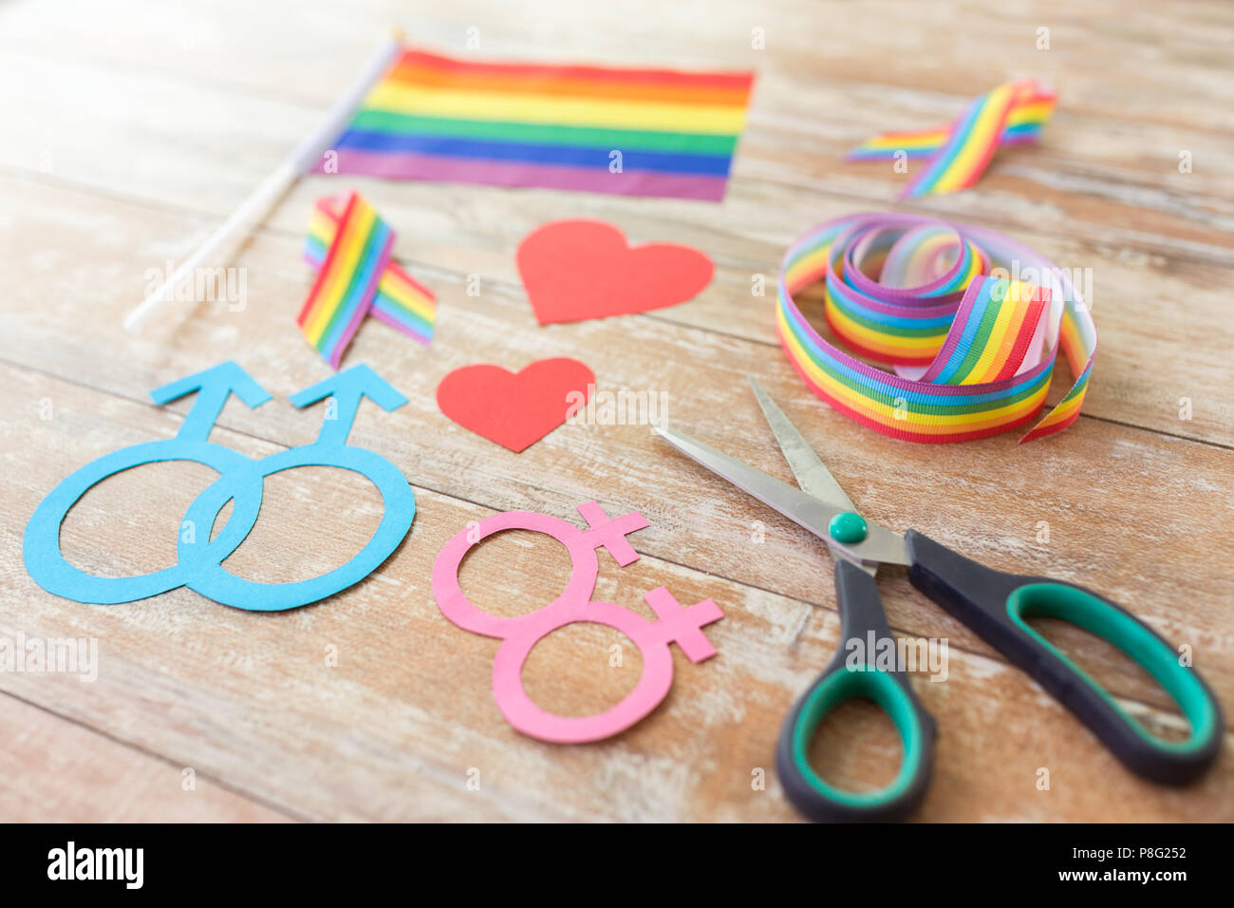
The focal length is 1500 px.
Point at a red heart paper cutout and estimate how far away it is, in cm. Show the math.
Position in the image: (604, 274)
Edge pixels: (519, 268), (710, 275)
Size in the image = √((710 - 519)² + (275 - 268)²) = 191 px
Real size ≈ 8.0 cm
Depth = focal length · real size / size in the image = 1500 · 8.0 / 191 = 62.8 cm
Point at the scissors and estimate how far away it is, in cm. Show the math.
Position in the image: (975, 611)
Edge pixels: (654, 427), (1207, 764)
Size in the image = √((1207 - 654)² + (764 - 427)²) = 648 px
Real size ≈ 20.3 cm
Depth = focal length · real size / size in the image = 1500 · 20.3 / 648 = 47.0 cm
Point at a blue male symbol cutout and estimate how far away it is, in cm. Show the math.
Position in the image: (231, 488)
Edge pixels: (28, 562), (405, 403)
Size in the image = √((405 - 28)² + (562 - 403)²) = 409 px
Real size ≈ 14.6 cm
Depth = focal length · real size / size in the image = 1500 · 14.6 / 409 = 53.5 cm
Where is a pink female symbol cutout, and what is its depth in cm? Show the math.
Position in the image: (571, 613)
Edge pixels: (439, 558), (702, 660)
Size in the image = √((702 - 439)² + (660 - 558)²) = 282 px
Real size ≈ 9.3 cm
Depth = focal length · real size / size in the image = 1500 · 9.3 / 282 = 49.5 cm
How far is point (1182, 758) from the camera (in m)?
0.437
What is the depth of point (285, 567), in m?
0.513
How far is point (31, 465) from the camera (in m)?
0.552
